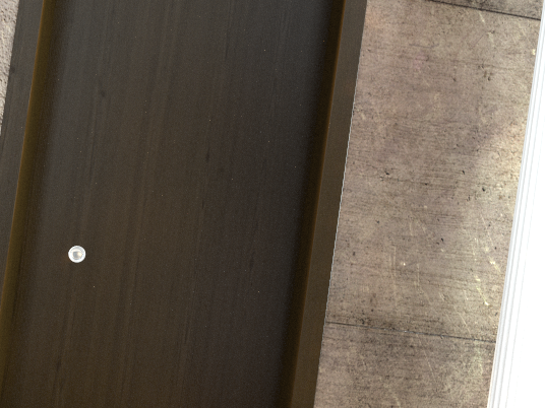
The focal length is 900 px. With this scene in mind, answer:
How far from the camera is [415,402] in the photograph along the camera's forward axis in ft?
8.90

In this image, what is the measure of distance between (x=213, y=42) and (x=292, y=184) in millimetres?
518

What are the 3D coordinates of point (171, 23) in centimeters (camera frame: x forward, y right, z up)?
(286, -32, 57)

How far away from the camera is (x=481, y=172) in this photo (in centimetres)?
274

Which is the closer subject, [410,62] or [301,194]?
[410,62]

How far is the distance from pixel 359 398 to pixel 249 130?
905 mm

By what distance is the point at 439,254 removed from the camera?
107 inches

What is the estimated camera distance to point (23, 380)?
2.80 meters

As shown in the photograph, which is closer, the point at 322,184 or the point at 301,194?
the point at 322,184

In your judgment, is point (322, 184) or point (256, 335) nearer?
point (322, 184)

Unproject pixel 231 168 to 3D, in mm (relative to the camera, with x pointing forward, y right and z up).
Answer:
(2880, -131, 112)

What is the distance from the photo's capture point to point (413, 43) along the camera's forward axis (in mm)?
2713

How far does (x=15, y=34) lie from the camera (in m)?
2.56

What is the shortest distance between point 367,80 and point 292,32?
35 cm

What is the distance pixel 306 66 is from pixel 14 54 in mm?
905

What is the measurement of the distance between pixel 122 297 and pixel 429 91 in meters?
1.14

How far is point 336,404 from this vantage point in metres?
2.68

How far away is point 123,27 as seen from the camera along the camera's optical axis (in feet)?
9.31

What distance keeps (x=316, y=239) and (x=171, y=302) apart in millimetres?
530

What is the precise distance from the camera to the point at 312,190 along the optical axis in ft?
9.21

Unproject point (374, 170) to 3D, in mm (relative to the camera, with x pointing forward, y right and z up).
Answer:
(2698, 307, 102)
